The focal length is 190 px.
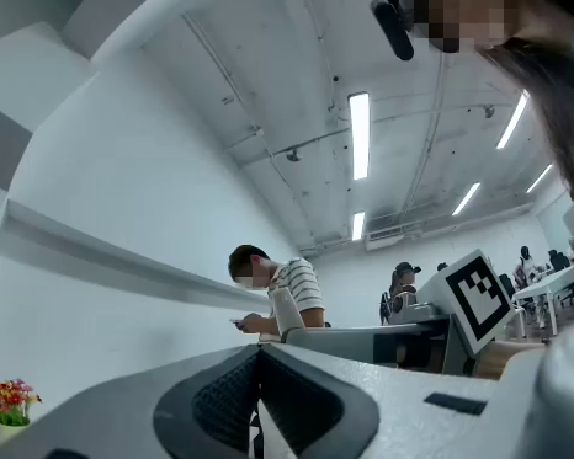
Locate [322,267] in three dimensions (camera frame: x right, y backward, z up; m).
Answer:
(1.038, -5.366, -1.095)

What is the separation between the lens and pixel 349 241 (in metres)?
5.22

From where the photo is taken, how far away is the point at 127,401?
0.03 m

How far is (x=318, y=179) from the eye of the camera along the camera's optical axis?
3177 mm

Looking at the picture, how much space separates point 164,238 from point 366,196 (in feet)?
12.52

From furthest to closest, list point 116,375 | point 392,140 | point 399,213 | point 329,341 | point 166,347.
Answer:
1. point 399,213
2. point 392,140
3. point 166,347
4. point 116,375
5. point 329,341

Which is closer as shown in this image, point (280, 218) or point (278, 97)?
point (278, 97)

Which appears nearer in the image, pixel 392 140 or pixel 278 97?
pixel 278 97

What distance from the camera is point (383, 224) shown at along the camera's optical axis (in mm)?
4897

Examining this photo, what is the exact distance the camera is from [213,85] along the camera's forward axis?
4.858ft

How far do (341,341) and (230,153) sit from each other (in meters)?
2.41

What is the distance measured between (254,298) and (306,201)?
2.25 m

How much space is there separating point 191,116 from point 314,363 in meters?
2.06

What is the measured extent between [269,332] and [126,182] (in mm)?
1004

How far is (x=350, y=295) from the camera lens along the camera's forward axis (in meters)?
4.78

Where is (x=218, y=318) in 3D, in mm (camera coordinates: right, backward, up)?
(-539, -1316, -713)

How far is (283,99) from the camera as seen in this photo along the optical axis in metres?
1.83

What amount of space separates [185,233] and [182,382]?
115.3 centimetres

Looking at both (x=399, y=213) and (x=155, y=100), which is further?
(x=399, y=213)

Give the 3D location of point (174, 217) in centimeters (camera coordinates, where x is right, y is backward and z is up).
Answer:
(-66.8, -99.2, 8.9)

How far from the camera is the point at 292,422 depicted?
0.217 feet

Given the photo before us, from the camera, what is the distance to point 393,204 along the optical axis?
4.23 metres

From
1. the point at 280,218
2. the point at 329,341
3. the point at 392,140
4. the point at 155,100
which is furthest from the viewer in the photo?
the point at 280,218
